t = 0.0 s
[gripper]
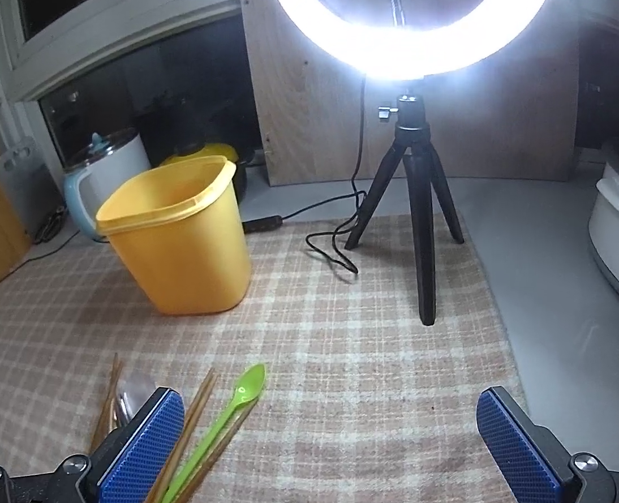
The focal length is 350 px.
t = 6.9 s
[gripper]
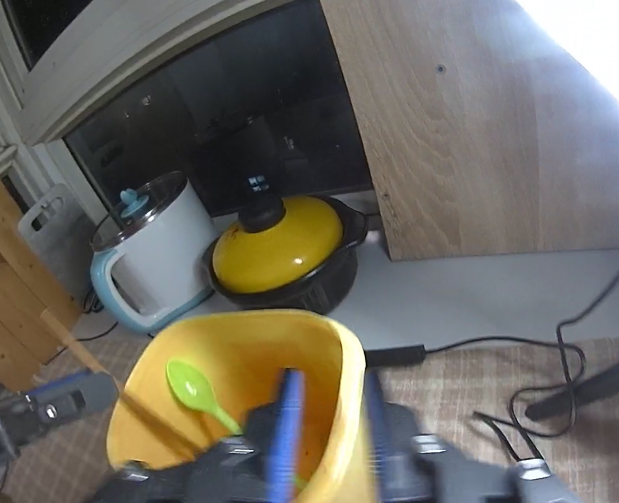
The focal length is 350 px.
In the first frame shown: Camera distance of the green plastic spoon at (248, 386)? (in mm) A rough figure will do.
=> 285
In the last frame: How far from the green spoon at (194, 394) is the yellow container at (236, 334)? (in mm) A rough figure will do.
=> 43
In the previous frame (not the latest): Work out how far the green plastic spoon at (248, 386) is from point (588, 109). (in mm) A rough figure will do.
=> 764
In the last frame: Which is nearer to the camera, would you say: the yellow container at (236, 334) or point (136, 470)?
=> point (136, 470)
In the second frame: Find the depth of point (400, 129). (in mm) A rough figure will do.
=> 306
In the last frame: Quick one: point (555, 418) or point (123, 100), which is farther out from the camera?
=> point (123, 100)
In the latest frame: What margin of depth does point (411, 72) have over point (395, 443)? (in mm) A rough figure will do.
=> 196
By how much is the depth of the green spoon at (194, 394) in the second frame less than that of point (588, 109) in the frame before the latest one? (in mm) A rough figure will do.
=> 312
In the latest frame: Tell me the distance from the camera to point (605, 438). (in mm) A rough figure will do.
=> 159
